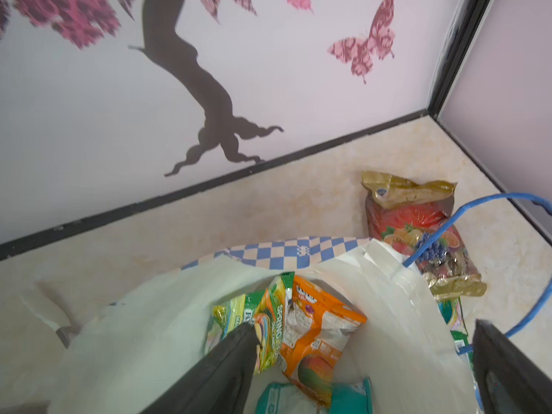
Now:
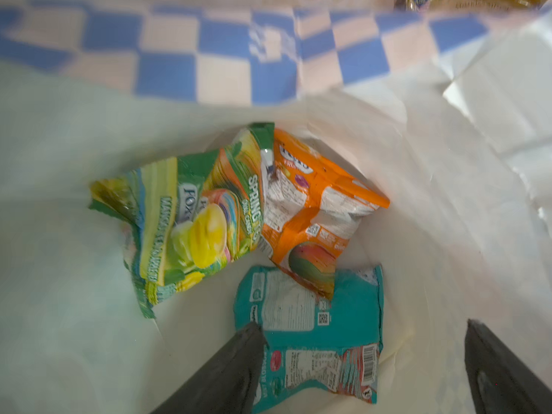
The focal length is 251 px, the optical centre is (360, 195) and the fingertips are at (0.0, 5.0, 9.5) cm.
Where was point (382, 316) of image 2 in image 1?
out of view
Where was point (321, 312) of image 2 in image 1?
out of view
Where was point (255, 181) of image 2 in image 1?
[280, 309]
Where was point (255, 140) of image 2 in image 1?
[283, 282]
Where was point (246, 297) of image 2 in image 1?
[262, 412]
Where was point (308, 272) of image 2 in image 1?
[312, 380]
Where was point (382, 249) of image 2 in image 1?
[368, 361]
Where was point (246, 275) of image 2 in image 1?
[265, 391]
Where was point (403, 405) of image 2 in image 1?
out of view
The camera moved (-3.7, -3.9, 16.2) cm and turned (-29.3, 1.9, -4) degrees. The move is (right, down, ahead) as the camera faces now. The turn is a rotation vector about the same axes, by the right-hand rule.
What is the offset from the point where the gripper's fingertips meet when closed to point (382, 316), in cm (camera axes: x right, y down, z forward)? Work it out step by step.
In image 1: out of view, so can't triangulate
Estimated depth ~ 28.7 cm
Right of the camera ~ 2.5 cm
Down from the camera ~ 12.9 cm
From the fingertips = (right, down, depth) - fingertips = (2.5, 12.9, 28.7) - (0.0, 5.0, 9.5) = (2.5, 7.9, 19.2) cm
Is that point where the fingertips would close? no
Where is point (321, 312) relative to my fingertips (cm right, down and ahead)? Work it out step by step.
In image 1: out of view, so can't triangulate
Estimated depth ~ 26.9 cm
Right of the camera ~ -4.1 cm
Down from the camera ~ 11.7 cm
From the fingertips = (right, down, depth) - fingertips = (-4.1, 11.7, 26.9) - (0.0, 5.0, 9.5) = (-4.1, 6.7, 17.4) cm
Is that point where the fingertips would close? no
